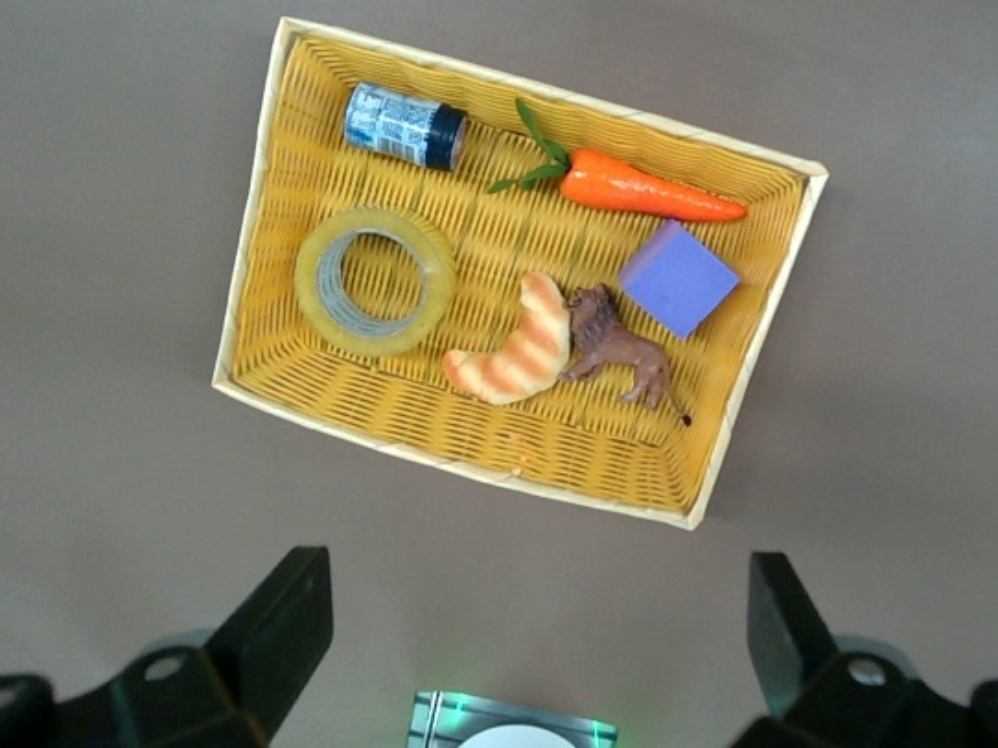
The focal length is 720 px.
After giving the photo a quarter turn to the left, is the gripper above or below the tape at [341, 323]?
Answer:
Above.
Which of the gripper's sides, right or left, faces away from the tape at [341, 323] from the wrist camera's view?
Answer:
Right.
